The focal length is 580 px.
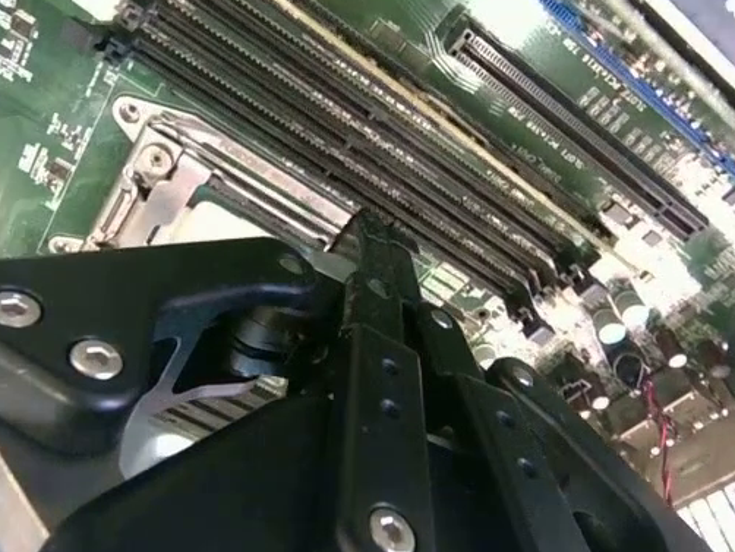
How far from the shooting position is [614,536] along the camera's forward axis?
0.094 m

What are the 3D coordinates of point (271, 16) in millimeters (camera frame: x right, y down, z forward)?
(-23, -63, 139)

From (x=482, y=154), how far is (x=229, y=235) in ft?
0.249

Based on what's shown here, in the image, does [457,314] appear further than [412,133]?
Yes

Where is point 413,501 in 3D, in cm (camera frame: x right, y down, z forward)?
(0.5, 2.6, 6.8)

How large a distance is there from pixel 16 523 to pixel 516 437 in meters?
0.067

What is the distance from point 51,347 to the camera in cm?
6.6

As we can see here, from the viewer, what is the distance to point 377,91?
15.0cm

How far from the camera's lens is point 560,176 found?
16.7cm

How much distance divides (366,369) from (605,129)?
0.109m

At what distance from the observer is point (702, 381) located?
20.0cm

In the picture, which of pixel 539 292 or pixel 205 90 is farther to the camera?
pixel 539 292

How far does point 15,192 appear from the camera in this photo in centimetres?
17.1

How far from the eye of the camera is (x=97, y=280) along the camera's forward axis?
3.14 inches

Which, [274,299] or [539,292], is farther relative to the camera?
[539,292]

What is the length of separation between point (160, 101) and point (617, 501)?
0.461 ft

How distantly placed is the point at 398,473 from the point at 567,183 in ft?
0.401

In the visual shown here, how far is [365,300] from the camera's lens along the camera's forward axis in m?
0.113

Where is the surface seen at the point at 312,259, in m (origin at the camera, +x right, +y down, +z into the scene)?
(-0.012, -0.003, 0.126)

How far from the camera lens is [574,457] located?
10.2cm

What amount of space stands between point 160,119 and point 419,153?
7.1 centimetres

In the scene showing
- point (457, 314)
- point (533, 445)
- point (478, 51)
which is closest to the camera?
point (533, 445)

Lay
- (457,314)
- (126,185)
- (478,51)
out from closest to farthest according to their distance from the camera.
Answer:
1. (478,51)
2. (126,185)
3. (457,314)
